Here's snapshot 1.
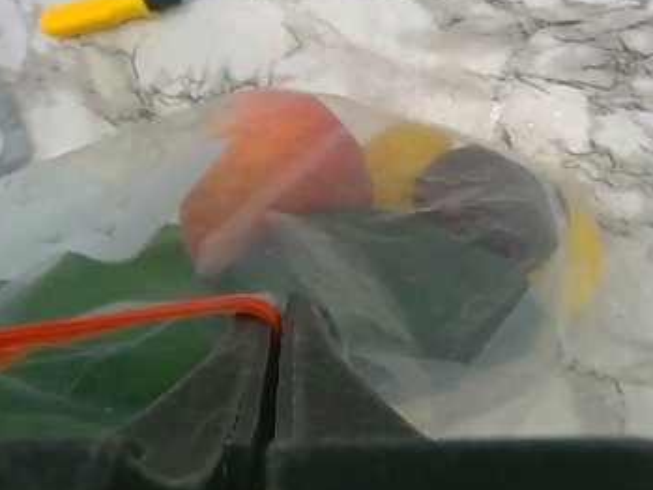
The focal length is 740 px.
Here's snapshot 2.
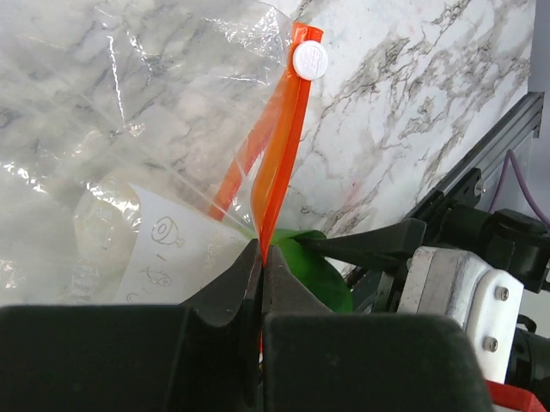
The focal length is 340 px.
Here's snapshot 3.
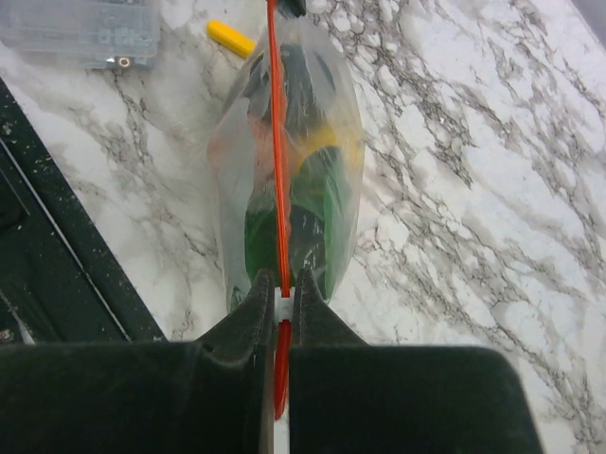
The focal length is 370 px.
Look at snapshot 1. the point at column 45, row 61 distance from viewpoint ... 46.0cm
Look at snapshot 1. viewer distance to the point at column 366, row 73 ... 37.4cm
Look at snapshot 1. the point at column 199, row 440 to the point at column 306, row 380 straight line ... 2.2cm
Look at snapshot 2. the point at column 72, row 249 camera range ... 21.0cm
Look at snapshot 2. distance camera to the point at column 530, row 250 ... 38.7cm
